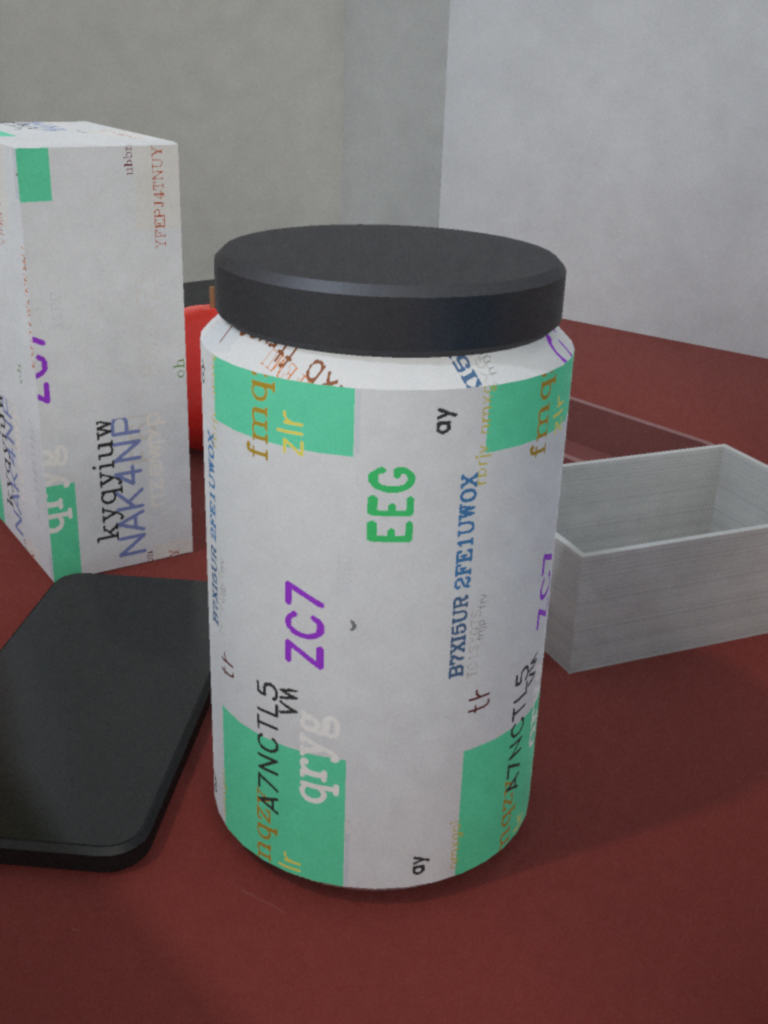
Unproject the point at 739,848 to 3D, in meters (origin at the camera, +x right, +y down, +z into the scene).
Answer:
(0.096, 0.091, 0.305)

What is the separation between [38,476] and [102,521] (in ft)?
0.097

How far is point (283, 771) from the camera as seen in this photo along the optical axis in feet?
0.889

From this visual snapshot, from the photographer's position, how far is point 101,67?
3548 millimetres

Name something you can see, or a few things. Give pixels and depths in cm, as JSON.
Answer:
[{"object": "jar", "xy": [380, 542], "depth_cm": 24.1}, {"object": "box", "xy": [92, 347], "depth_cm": 41.0}]

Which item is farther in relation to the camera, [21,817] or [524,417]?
[21,817]

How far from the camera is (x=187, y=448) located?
446 millimetres

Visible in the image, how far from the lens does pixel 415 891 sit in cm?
28.6

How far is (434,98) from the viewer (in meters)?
3.806

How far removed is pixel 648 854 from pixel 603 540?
7.33 inches

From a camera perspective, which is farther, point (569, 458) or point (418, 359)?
point (569, 458)

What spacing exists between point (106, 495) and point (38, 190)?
0.378 ft

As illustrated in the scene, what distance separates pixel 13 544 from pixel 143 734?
167 millimetres

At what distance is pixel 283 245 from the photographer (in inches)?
10.32

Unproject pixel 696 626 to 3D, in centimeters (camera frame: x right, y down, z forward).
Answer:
(11.1, 4.1, 40.2)

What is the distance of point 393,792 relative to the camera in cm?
26.7

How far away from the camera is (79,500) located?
42.8 centimetres

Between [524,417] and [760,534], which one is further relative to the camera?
[760,534]
